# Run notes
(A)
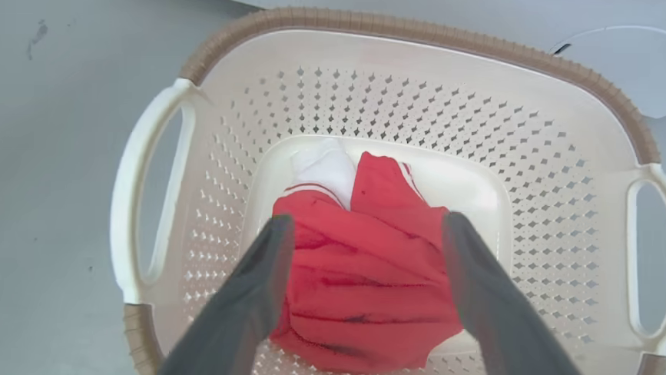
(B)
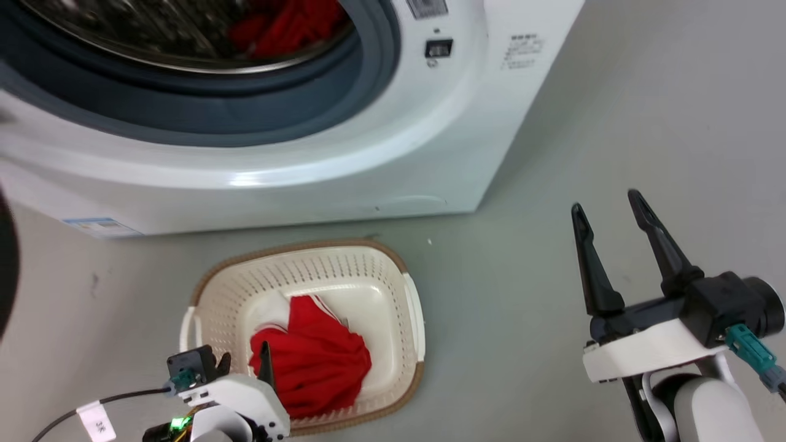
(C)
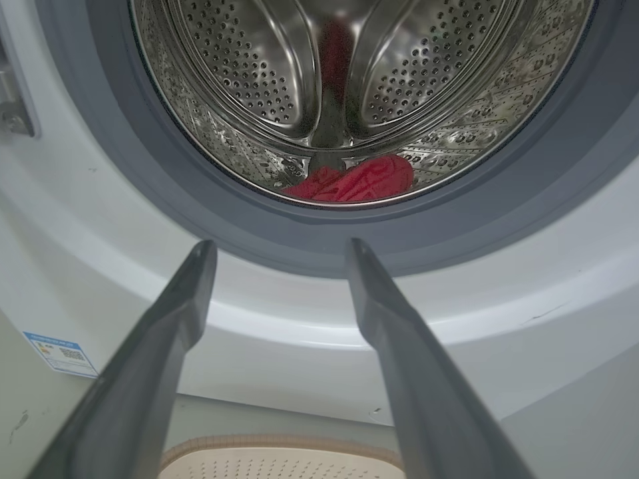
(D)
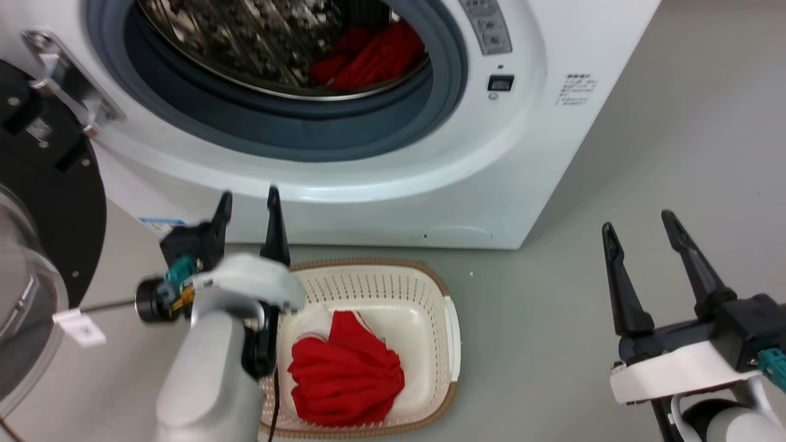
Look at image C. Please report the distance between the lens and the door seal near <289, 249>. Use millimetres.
259 mm.

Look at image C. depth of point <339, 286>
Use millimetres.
288 mm.

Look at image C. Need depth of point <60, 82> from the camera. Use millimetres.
170 mm.

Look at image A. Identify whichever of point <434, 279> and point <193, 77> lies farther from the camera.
Point <434, 279>.

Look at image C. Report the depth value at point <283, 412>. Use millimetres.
470 mm.

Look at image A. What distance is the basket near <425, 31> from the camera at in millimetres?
235 mm.

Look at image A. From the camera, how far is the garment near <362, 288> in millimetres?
273 mm.

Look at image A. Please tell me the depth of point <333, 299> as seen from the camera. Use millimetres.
277 mm.

